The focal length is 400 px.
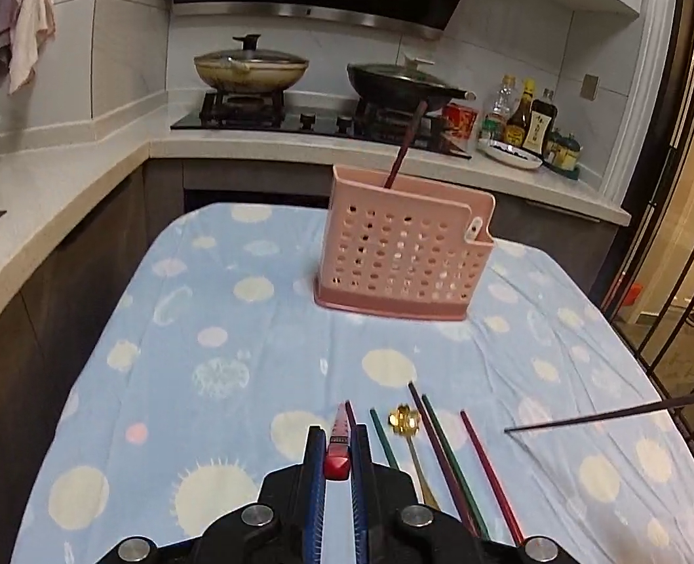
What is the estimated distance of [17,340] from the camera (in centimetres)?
36.7

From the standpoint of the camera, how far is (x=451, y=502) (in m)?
0.266

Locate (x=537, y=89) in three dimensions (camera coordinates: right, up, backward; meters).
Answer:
(0.661, 0.692, -1.187)

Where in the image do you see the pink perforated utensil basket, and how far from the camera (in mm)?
[405,251], 415 mm

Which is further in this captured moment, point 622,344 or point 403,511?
point 622,344

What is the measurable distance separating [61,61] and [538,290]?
106.5 centimetres

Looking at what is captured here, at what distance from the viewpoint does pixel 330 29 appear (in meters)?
1.191

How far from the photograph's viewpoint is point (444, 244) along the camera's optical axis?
1.360 ft

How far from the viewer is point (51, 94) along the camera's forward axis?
66.7 cm

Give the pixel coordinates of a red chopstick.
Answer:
[337,448]

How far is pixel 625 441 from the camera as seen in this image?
0.340 meters

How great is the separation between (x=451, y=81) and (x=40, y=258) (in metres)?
1.397

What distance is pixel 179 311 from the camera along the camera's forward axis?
1.309 ft

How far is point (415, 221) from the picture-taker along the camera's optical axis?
396mm

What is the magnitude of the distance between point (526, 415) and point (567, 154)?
1.150 metres

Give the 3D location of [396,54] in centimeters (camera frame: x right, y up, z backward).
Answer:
(17.7, 81.1, -126.3)

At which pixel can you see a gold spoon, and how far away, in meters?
[405, 422], 0.320 meters

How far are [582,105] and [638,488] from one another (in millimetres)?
1378

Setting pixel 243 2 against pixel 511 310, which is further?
pixel 243 2

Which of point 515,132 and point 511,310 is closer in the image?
point 511,310
